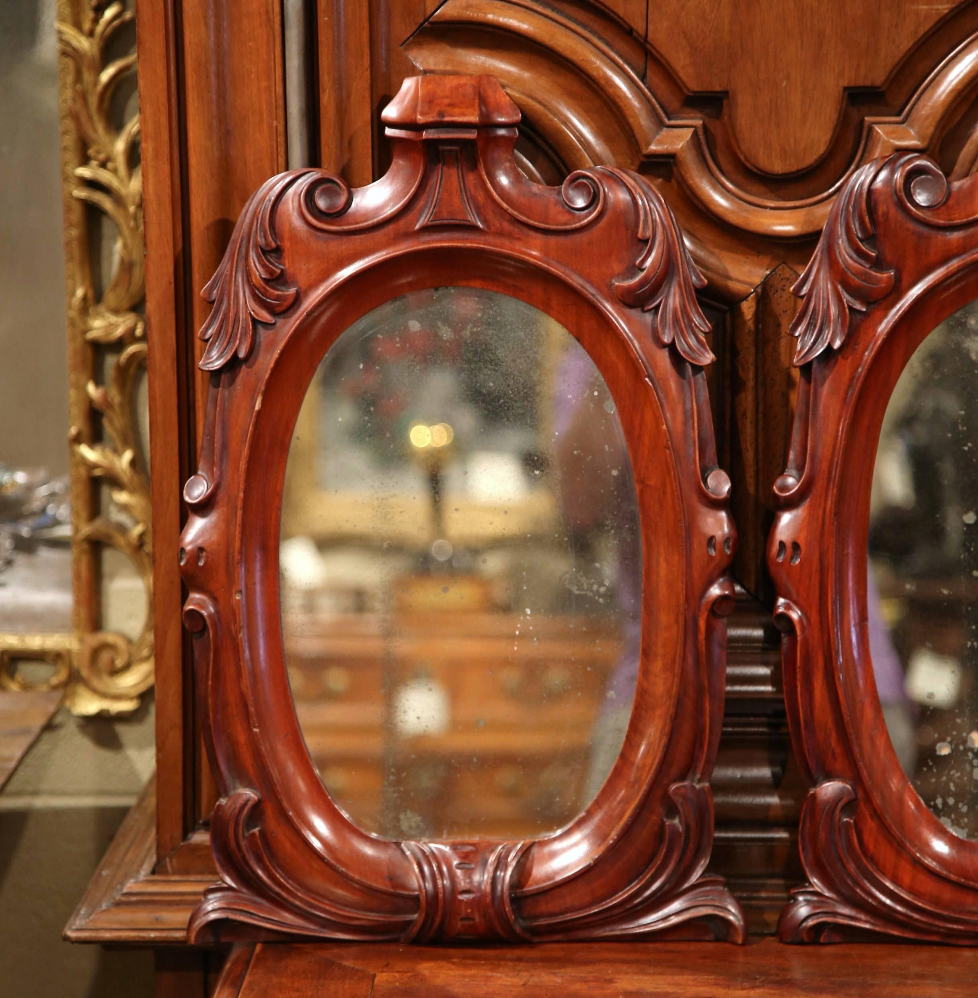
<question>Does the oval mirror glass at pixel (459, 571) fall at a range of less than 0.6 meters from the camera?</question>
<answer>No</answer>
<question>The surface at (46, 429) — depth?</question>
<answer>~1.6 meters</answer>
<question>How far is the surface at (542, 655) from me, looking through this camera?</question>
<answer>~1.3 meters</answer>
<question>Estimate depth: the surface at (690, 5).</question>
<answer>~1.4 meters</answer>
